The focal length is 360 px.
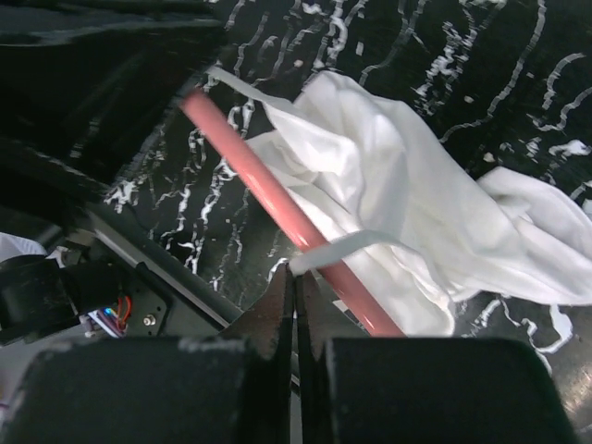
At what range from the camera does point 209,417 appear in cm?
2.9

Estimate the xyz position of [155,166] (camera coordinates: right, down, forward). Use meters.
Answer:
(-0.172, -0.070, 0.431)

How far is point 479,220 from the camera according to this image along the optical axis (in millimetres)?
260

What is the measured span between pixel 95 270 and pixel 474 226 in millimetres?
416

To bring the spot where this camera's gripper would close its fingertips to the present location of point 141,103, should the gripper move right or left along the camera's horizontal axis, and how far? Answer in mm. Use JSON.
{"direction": "left", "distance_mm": 59}

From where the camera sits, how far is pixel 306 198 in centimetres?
33.9

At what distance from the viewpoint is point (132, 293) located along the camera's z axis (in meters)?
0.458

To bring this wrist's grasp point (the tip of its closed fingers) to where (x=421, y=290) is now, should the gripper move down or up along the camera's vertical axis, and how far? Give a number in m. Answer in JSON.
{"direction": "down", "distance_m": 0.036}

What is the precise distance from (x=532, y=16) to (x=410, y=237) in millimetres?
183

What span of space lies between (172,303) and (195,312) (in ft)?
0.114

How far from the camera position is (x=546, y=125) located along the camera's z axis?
26.4cm

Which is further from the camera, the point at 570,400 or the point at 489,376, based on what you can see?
the point at 570,400

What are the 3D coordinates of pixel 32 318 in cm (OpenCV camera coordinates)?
(-26.1, 9.1, 35.0)

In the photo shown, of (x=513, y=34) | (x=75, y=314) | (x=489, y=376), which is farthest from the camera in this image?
(x=75, y=314)

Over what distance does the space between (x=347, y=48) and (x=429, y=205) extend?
158mm

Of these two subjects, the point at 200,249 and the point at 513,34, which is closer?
the point at 513,34

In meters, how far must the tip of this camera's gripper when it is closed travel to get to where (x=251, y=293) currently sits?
0.256

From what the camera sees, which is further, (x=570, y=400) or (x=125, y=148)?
(x=570, y=400)

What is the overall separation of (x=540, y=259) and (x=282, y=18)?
30.2cm

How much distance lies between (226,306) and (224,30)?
1.054ft

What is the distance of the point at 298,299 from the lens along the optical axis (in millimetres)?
106

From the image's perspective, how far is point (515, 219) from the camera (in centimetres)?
26.4

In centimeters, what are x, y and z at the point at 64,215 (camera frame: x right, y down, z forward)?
(-8.4, -0.4, 12.9)

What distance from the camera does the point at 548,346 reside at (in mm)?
280

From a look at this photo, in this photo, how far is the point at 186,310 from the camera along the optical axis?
43.5 cm

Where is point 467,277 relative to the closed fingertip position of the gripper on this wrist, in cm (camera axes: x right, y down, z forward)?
(13.1, 2.1, 12.9)

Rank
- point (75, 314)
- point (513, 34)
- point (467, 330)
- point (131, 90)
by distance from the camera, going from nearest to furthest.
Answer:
point (131, 90), point (513, 34), point (467, 330), point (75, 314)
